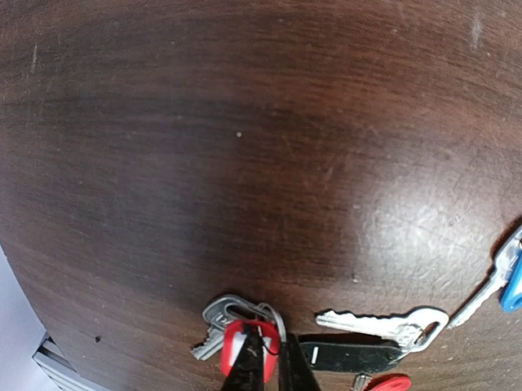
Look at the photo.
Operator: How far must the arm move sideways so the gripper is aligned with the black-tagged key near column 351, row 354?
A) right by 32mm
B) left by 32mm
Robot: A
